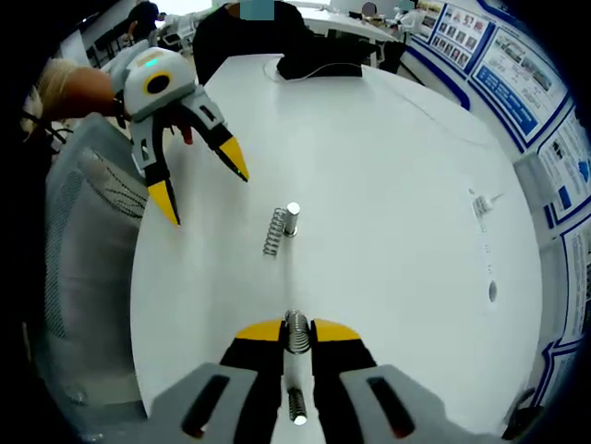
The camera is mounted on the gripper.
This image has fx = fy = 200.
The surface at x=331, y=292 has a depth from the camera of 8.0 in.
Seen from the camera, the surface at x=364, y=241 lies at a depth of 9.0 in.
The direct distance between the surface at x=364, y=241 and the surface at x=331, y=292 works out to 2.9 in.
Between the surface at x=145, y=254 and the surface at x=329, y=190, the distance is 10.2 in.
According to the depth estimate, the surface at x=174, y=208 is 6.3 in from the camera.
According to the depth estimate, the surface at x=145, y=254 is 7.6 in from the camera.
